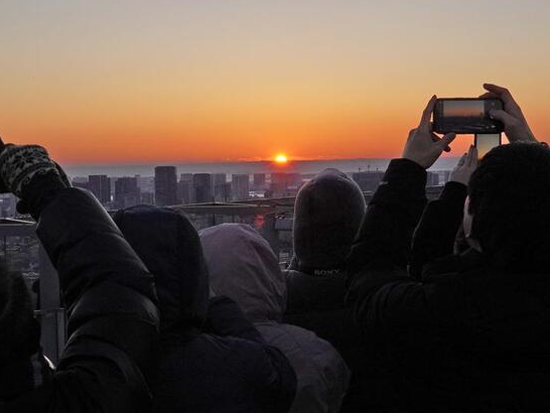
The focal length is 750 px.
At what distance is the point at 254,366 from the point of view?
191cm

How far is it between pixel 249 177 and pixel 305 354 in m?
3.96

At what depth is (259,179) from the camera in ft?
22.3

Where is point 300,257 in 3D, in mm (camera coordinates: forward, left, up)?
(2699, -93, -184)

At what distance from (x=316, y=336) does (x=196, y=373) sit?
68 centimetres

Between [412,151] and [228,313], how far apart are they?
2.42 ft

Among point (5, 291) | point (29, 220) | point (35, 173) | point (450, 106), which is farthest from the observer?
point (29, 220)

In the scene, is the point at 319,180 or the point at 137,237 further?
the point at 319,180

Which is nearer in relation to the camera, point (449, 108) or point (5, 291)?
point (5, 291)

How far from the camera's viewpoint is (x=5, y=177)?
188 centimetres

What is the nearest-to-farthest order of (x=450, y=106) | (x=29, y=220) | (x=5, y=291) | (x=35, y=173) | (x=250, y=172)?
(x=5, y=291)
(x=35, y=173)
(x=450, y=106)
(x=29, y=220)
(x=250, y=172)

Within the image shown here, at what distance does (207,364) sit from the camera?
1867 millimetres

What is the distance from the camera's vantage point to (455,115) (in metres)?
2.46

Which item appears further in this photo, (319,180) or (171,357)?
(319,180)

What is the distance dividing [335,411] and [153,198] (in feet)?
6.89

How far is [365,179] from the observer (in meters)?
6.05

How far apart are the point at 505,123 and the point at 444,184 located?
0.28 meters

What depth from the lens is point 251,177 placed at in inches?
247

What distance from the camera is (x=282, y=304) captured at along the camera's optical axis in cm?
248

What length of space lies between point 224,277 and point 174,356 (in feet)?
1.75

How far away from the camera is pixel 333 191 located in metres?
2.73

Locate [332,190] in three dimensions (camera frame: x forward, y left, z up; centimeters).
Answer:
(273, -21, 6)

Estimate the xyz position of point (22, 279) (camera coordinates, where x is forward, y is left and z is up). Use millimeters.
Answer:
(1540, 512, -148)
